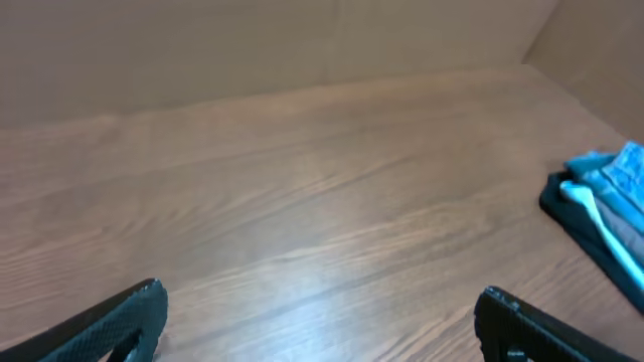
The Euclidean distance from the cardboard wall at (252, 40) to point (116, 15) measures 21.4 cm.
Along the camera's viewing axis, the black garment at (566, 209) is 59.6 cm out.
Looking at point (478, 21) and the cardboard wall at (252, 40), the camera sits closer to the cardboard wall at (252, 40).
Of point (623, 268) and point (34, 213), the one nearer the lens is point (34, 213).
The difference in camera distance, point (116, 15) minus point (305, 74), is -23.0 cm.
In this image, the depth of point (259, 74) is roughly 66.8 cm.
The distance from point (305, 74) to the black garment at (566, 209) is 57.6 cm.
